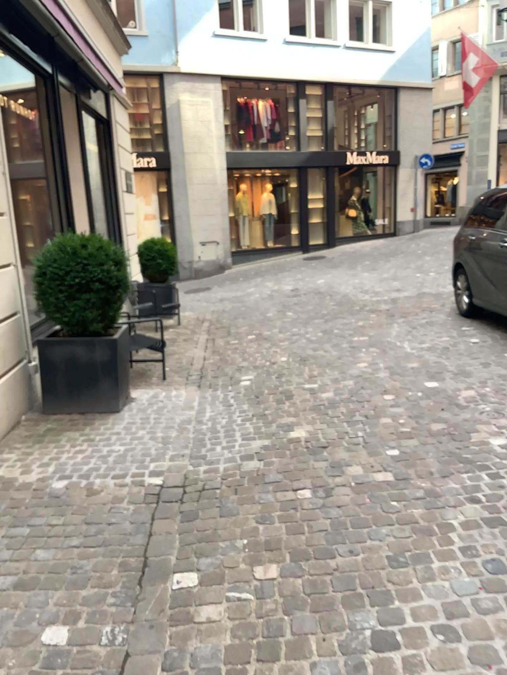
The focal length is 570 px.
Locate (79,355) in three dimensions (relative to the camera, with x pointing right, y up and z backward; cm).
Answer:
(-132, -20, -433)

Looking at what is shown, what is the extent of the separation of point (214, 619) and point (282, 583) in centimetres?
30

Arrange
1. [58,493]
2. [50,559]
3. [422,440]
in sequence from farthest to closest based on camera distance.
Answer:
[422,440]
[58,493]
[50,559]

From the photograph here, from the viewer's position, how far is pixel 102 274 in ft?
14.1

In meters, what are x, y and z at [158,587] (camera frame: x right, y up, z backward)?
(-0.37, -1.02, -2.23)

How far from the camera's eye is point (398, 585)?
211cm

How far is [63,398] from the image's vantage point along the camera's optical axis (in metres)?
4.43

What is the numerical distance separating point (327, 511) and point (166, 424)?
1745mm

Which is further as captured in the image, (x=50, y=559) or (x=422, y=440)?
(x=422, y=440)

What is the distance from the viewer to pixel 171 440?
12.4 feet

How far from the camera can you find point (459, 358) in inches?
193

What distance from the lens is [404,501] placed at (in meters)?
2.69

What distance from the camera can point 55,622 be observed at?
2.07m

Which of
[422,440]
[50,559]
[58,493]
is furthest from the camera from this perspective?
[422,440]

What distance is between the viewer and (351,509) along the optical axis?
2670mm

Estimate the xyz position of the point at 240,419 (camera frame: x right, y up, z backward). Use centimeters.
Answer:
(-9, -65, -409)

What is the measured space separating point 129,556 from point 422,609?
4.00 ft

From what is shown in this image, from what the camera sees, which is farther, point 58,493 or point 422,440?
point 422,440

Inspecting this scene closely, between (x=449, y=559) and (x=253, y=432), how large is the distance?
5.80 ft

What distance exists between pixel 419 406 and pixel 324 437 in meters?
0.81

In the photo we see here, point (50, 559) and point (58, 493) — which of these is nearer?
point (50, 559)

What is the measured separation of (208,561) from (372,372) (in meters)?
2.83

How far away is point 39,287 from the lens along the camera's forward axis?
4.30 meters
